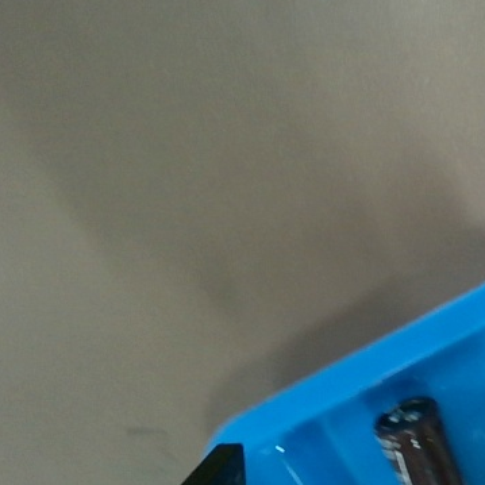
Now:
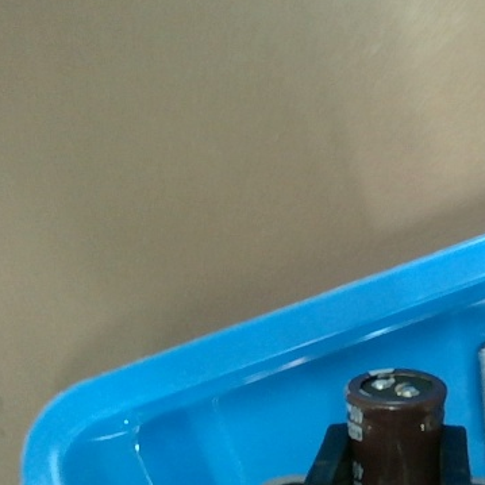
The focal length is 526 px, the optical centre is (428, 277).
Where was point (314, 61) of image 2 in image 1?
[374, 101]
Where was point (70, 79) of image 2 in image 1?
[165, 156]
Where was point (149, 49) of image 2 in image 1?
[226, 117]
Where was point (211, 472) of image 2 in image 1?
[346, 467]
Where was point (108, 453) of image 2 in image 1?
[264, 466]
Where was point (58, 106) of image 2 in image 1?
[159, 181]
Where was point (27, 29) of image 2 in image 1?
[121, 119]
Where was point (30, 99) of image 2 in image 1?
[135, 180]
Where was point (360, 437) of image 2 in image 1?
moved
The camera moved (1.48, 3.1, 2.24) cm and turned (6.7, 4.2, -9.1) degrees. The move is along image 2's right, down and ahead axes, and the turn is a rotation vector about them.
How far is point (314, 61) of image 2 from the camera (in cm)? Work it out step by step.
Match in image 1: (374, 101)
Lens distortion: small
Without the rotation = (374, 101) rotated by (-6.7, -4.2, 9.1) degrees = (360, 157)
Disparity in y = 157 - 61 = 96 px
Pixels from centre = 157 - 277 = -120 px
Depth = (focal length * move down - pixels from centre * move ahead) / disparity = (526 * 3.1 - (-120) * 2.24) / 96 = (1630.6 - (-268.8)) / 96 = 1899.4 / 96 = 19.8 cm
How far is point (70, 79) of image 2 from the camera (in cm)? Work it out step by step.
Match in image 1: (165, 156)
Lens distortion: small
Without the rotation = (165, 156) rotated by (-6.7, -4.2, 9.1) degrees = (141, 172)
Disparity in y = 172 - 79 = 93 px
Pixels from centre = 172 - 277 = -105 px
Depth = (focal length * move down - pixels from centre * move ahead) / disparity = (526 * 3.1 - (-105) * 2.24) / 93 = (1630.6 - (-235.2)) / 93 = 1865.8 / 93 = 20.1 cm
